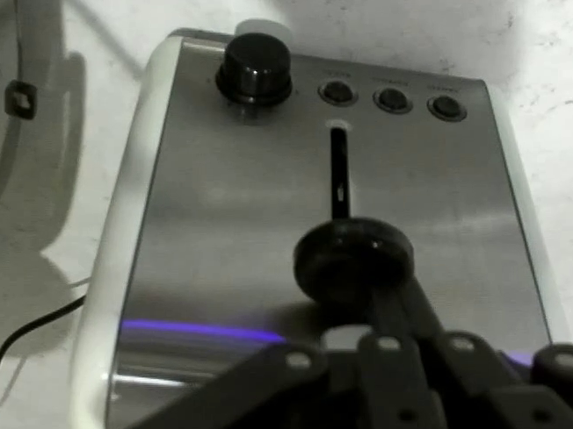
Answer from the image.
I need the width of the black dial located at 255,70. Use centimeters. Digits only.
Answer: 2.7
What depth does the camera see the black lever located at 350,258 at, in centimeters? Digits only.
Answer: 16.6
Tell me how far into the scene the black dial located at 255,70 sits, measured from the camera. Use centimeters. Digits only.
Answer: 23.6
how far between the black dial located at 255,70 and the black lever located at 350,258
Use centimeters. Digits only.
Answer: 10.1
